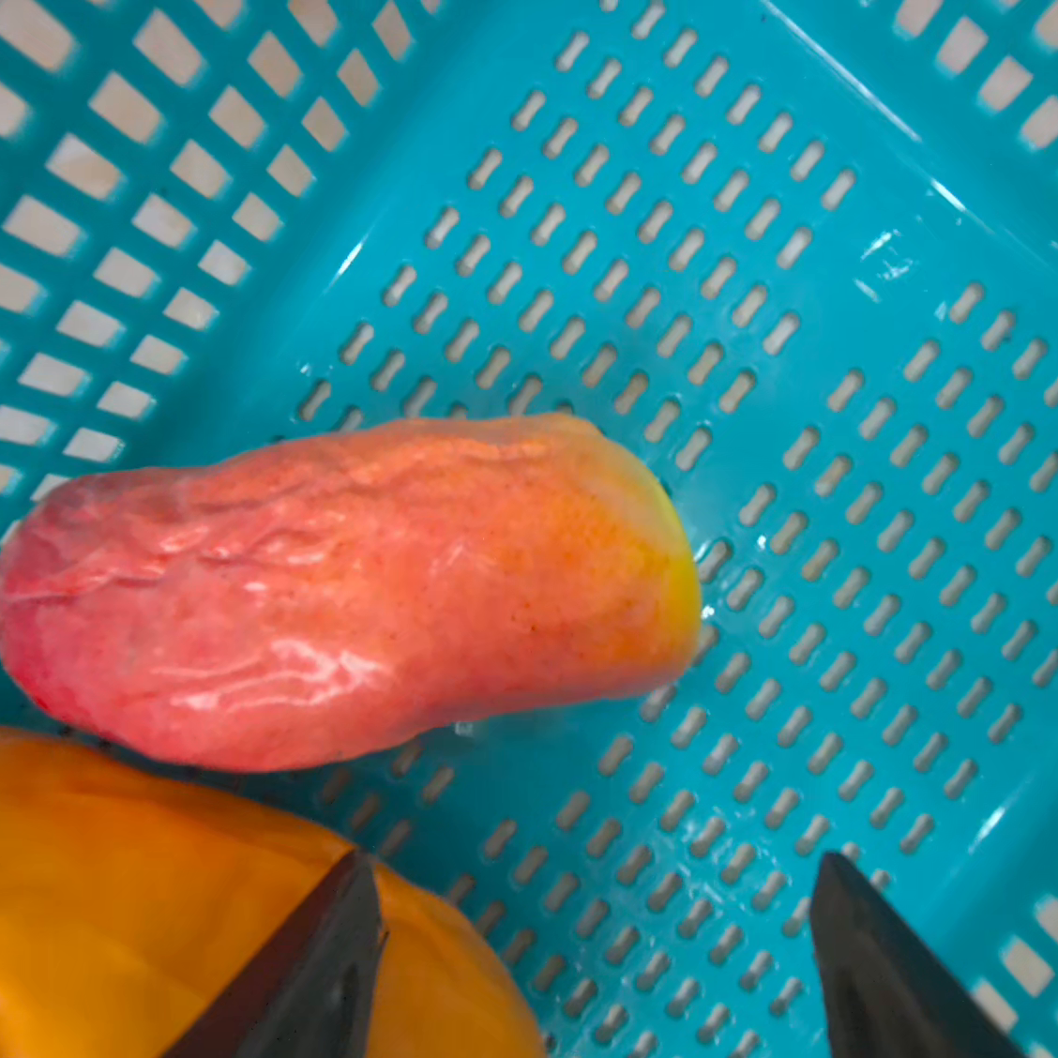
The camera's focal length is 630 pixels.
**Question:** How much does the mango at column 314, row 599 measure along its longest side?
(A) 10.9 centimetres
(B) 21.9 centimetres
(C) 2.7 centimetres
(D) 5.5 centimetres
**Answer:** A

